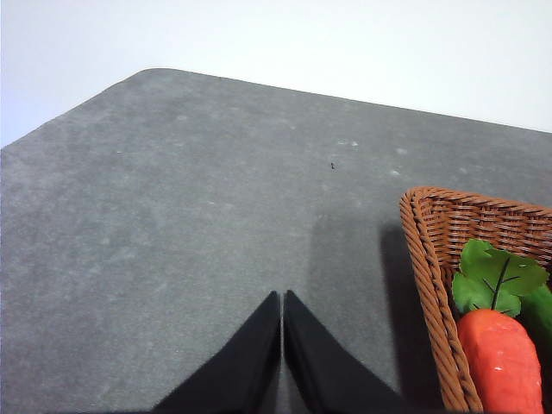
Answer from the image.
Say the depth of the point at 535,99. ~27.5 in
Say the depth of the point at 189,387. ~2.9 in
Say the depth of the point at 117,210. ~13.9 in
